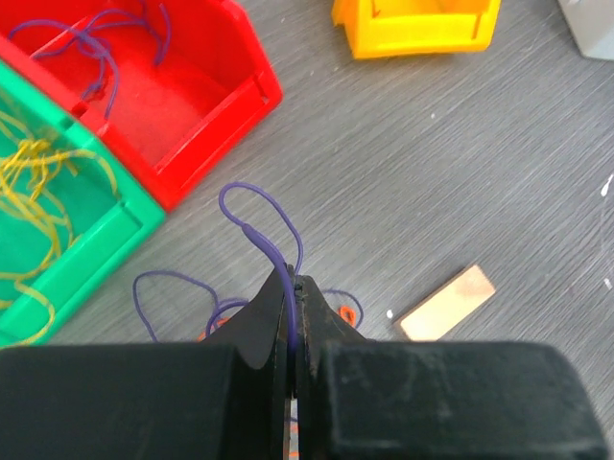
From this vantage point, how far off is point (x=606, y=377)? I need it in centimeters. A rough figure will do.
In this image, the depth of point (x=606, y=377) is roughly 31 centimeters.
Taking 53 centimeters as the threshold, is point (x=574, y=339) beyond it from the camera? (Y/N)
N
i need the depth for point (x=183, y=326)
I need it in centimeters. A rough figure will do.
The depth of point (x=183, y=326) is 27 centimeters.
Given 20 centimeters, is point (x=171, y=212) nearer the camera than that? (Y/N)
N
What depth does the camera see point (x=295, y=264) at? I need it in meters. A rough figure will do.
Point (x=295, y=264) appears at a camera distance of 0.29 meters.
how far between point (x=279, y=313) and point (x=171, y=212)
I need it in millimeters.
Point (x=279, y=313) and point (x=171, y=212) sit about 213 millimeters from each other.
